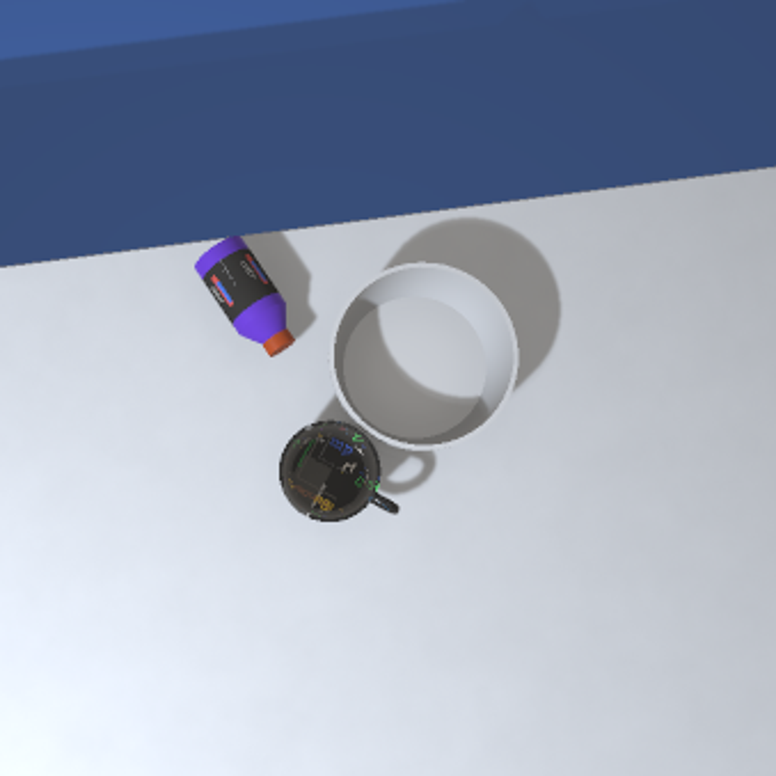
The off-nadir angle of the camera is 9 deg.
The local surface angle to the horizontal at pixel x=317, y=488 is 1 deg.
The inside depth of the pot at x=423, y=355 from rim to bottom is 6.7 centimetres.
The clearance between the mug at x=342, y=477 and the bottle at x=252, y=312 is 8.3 centimetres.
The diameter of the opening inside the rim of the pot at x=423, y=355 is 16.7 centimetres.
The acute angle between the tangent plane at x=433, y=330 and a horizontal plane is 0 deg.
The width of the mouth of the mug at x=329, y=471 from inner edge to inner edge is 8.5 centimetres.
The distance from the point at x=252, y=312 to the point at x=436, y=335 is 18.8 centimetres.
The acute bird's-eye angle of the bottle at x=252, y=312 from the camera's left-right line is 56 deg.
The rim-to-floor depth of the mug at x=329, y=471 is 7.3 centimetres.
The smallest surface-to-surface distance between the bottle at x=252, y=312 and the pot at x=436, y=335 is 3.7 centimetres.
